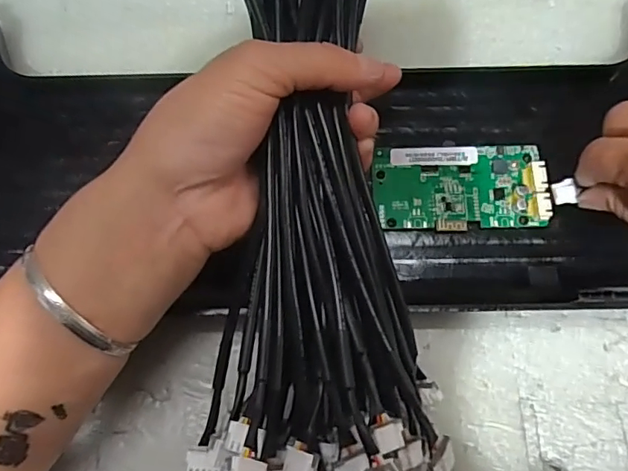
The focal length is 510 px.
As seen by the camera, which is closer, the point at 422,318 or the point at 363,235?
the point at 363,235

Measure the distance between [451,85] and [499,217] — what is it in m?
0.085

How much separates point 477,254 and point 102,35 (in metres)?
0.268

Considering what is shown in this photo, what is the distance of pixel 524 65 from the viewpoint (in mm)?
311

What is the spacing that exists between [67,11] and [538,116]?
30.7 centimetres

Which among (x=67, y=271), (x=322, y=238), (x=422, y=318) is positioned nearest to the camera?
(x=67, y=271)

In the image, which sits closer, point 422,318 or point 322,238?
point 322,238

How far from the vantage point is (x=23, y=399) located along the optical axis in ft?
0.620

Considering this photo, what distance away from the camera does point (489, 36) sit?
0.319 meters

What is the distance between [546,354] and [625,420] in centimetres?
4.6

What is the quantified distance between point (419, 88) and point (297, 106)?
0.123 metres

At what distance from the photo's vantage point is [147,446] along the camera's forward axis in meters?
0.264

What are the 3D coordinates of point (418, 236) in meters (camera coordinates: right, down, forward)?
(0.058, -0.001, 0.281)

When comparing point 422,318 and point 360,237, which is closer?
point 360,237

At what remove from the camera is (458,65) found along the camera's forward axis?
31.3cm

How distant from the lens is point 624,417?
262 millimetres

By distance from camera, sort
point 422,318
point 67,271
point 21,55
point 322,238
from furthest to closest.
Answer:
point 21,55 → point 422,318 → point 322,238 → point 67,271

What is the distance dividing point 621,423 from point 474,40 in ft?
0.758

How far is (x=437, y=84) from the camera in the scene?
302 millimetres

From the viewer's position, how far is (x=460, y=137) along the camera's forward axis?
0.295 metres

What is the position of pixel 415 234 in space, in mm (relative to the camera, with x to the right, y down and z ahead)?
(56, -1, 281)

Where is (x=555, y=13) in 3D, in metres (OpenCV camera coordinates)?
(0.156, -0.145, 0.321)

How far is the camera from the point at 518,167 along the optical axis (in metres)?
0.285
